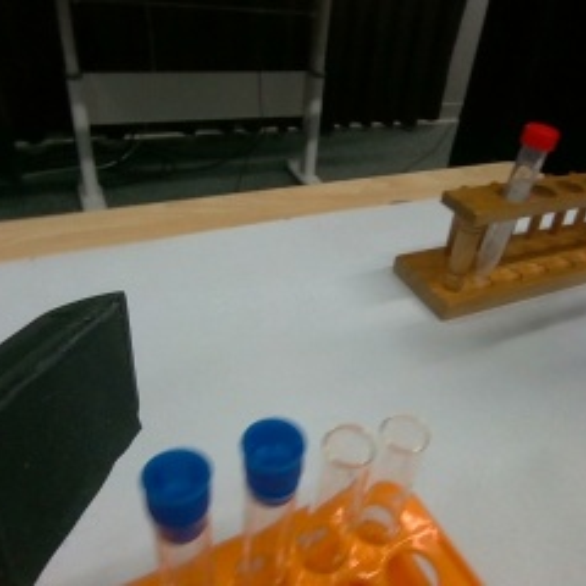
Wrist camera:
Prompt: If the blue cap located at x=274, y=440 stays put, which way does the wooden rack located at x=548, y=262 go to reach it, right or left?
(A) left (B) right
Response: A

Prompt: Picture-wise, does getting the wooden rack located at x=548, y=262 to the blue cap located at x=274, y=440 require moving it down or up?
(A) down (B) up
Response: A

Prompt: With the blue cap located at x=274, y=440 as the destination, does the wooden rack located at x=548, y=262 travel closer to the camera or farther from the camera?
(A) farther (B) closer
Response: B

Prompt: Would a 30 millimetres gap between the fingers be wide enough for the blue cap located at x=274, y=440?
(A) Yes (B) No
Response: A

